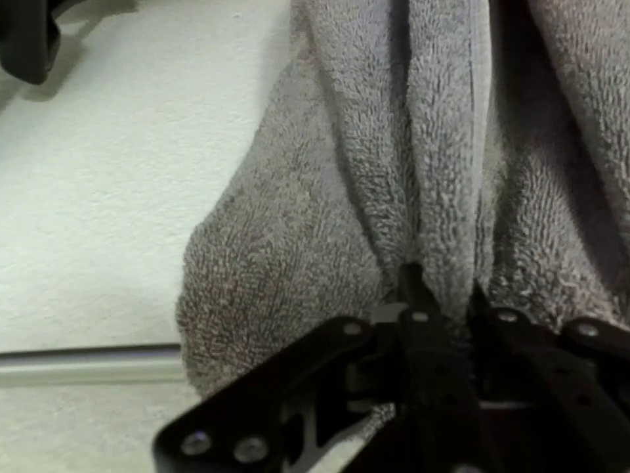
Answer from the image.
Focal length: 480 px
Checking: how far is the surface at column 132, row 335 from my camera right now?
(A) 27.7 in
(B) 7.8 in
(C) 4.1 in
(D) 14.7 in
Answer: D
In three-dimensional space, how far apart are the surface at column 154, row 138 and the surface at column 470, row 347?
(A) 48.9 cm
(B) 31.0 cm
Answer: A
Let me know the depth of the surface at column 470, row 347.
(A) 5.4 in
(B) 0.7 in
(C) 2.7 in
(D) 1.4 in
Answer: A
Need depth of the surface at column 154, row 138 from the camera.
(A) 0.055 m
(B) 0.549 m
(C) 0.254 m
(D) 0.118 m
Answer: B
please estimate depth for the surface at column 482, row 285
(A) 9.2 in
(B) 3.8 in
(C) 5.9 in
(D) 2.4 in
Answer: C
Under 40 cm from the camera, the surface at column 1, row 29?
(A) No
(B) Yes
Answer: A
